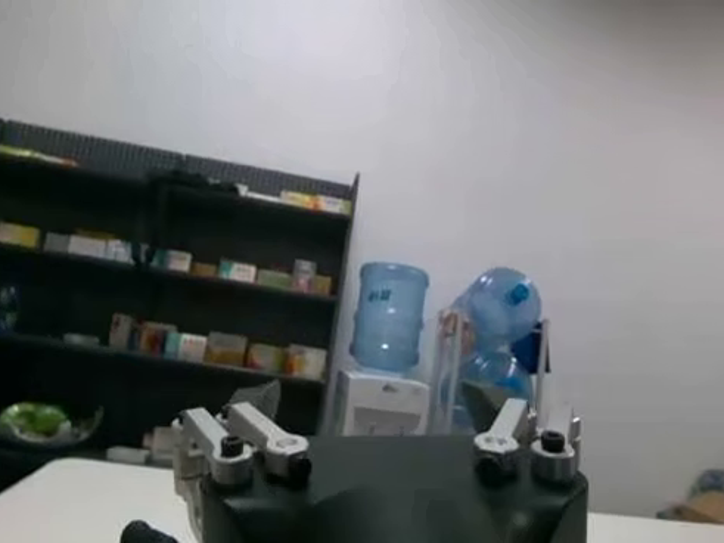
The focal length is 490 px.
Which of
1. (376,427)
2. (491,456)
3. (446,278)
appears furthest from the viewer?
(446,278)

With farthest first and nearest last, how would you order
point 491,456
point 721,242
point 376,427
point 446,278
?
point 721,242 → point 446,278 → point 376,427 → point 491,456

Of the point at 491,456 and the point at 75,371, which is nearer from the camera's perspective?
the point at 491,456

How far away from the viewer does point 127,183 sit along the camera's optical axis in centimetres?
173.8

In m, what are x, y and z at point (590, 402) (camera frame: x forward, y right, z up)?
(2.191, 1.025, -0.585)

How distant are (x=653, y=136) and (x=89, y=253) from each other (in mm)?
2565

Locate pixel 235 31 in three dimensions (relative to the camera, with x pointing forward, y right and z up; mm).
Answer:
(2130, -558, 1051)

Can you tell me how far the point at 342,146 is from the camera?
84.52 inches

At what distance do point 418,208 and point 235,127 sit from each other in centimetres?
86.6

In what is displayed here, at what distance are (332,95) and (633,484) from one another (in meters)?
2.194

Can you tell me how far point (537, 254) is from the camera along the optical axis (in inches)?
87.85

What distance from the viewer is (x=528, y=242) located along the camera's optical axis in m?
2.231

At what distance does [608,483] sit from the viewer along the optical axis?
2.157 m

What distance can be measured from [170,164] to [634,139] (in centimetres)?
215.0

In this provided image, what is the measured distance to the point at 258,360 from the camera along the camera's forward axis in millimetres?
1871

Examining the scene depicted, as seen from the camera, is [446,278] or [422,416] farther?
[446,278]

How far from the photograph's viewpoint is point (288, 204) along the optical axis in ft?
5.965

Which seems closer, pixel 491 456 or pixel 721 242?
pixel 491 456

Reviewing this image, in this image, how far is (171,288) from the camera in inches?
77.46

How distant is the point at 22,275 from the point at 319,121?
1361mm

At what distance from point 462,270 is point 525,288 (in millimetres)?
490

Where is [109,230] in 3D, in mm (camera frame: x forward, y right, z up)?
(1932, -1018, 163)

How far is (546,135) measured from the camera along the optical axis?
230.5 centimetres
